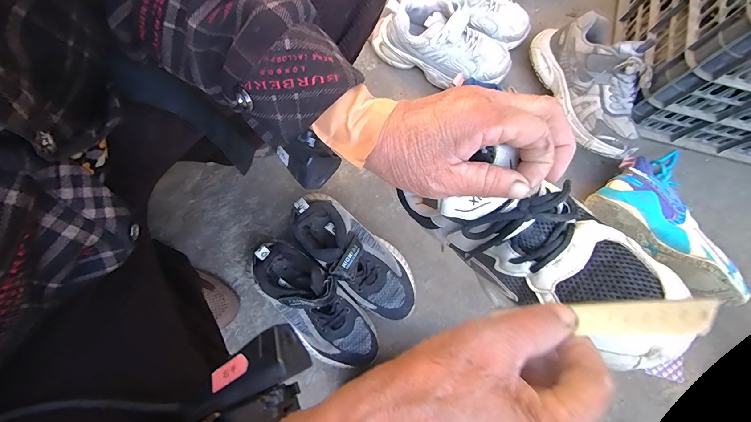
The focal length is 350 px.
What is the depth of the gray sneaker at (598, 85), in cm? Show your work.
Edges: (592, 11), (592, 152)
Physical size parallel to the image plane ≈ 22.6 cm
Size in pixels = 152 - 11 = 141 px
Depth = focal length * physical size / size in pixels = 350 * 22.6 / 141 = 56.1 cm
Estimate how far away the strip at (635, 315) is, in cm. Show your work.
Edges: (577, 320), (715, 316)
Physical size parallel to the image plane ≈ 6.5 cm
Size in pixels = sqrt((715 - 577)^2 + (320 - 316)^2) = 138 px
Depth = focal length * physical size / size in pixels = 350 * 6.5 / 138 = 16.5 cm
